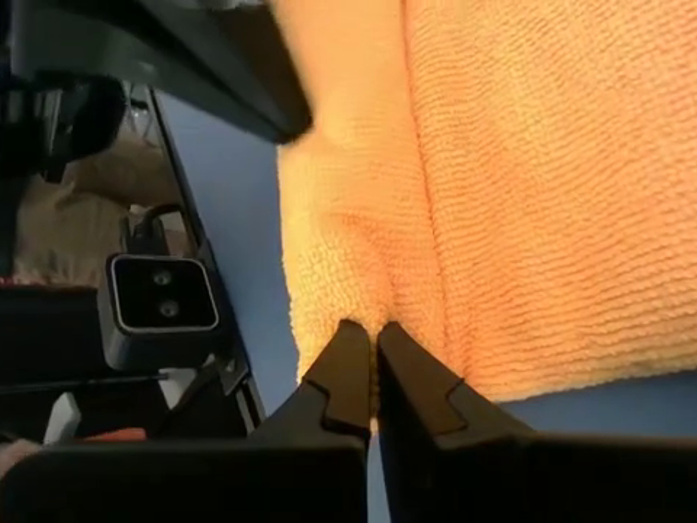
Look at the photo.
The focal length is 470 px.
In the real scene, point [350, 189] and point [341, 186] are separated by 0.2 cm, point to point.
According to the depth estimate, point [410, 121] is 13.4 cm from the camera.
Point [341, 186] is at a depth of 11.9 cm.
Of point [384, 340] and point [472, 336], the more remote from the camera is point [472, 336].
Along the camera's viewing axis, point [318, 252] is 10.9 cm out.
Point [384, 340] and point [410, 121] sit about 6.9 cm from each other.
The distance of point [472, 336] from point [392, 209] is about 3.7 cm.
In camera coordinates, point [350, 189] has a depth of 11.9 cm.
